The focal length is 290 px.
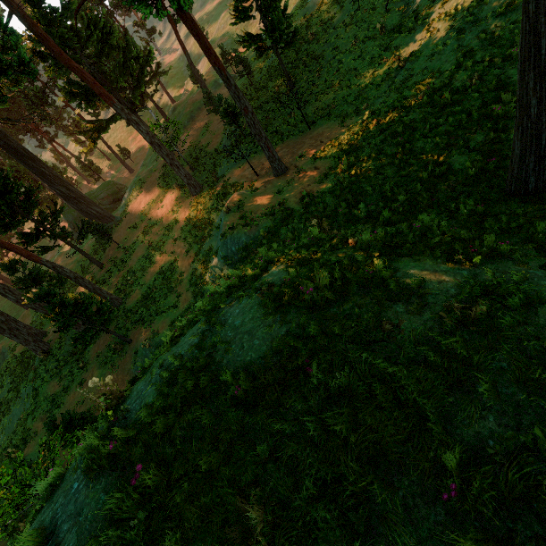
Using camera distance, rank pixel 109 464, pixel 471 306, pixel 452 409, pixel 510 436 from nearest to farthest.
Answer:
pixel 510 436
pixel 452 409
pixel 471 306
pixel 109 464

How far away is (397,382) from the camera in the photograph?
301 cm

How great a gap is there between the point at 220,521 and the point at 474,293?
4.00 meters

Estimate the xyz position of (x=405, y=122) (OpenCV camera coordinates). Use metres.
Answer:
(5.31, -6.03, 11.41)

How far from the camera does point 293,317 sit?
14.0 ft

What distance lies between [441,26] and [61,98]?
28817 millimetres

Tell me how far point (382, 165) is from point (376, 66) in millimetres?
9514

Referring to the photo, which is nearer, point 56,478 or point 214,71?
point 56,478

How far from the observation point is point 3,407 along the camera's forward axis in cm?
2371

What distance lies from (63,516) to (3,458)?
72.3 ft

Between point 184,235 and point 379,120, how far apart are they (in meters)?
16.1

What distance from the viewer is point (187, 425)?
3703 millimetres

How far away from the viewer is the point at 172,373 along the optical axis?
485cm

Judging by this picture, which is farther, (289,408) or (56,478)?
(56,478)

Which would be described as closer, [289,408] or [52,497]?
[289,408]

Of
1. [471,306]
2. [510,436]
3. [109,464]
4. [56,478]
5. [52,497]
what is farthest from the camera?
[56,478]

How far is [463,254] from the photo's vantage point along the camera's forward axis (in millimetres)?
4765

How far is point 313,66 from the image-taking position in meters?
21.7

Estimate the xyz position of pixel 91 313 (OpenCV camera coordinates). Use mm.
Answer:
(-11099, 2461, 17547)

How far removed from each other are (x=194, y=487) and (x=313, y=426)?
1.42 metres

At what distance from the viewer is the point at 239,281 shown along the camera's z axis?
760 centimetres

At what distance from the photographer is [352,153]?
1322cm

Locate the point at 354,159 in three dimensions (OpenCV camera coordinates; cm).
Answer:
(352, -491, 1232)
